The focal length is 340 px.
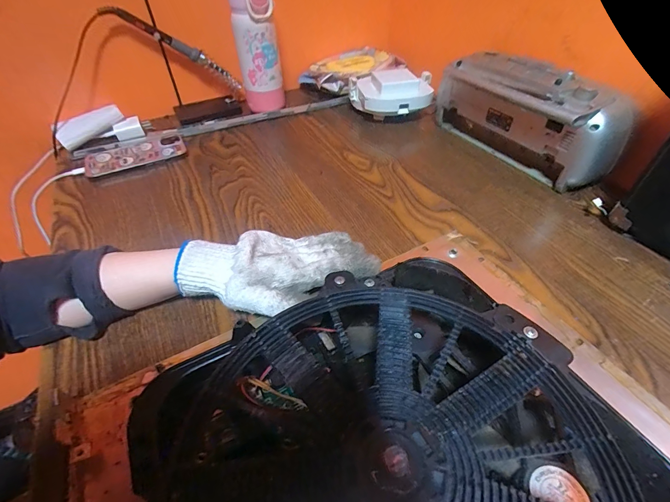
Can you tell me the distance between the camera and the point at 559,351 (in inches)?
8.57

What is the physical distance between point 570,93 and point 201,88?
0.699 m

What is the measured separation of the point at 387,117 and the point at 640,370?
471mm

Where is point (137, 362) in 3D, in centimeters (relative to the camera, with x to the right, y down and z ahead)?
(-17.3, 9.9, 29.9)

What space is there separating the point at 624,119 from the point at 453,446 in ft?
1.347

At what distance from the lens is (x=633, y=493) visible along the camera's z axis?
0.166 metres

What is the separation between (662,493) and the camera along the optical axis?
7.66 inches

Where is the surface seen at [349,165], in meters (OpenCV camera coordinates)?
(0.021, -0.124, 0.493)

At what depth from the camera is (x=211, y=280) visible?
1.002ft

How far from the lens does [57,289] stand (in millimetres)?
292

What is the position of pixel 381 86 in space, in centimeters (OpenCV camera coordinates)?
(7.3, -25.8, 53.2)

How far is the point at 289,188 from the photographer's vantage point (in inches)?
18.73

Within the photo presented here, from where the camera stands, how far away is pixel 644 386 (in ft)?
0.893

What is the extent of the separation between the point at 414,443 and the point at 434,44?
93.6cm

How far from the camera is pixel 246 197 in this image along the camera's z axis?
45.7 centimetres

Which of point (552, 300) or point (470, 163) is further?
point (470, 163)

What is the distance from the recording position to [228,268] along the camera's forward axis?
0.309 m

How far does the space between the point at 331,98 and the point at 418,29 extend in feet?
1.185

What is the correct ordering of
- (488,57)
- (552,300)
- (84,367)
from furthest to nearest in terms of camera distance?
1. (488,57)
2. (552,300)
3. (84,367)

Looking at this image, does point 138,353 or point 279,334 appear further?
point 138,353

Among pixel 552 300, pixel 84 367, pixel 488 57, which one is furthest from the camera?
pixel 488 57

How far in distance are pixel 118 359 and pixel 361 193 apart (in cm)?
32.3

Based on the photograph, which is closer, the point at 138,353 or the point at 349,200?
the point at 138,353
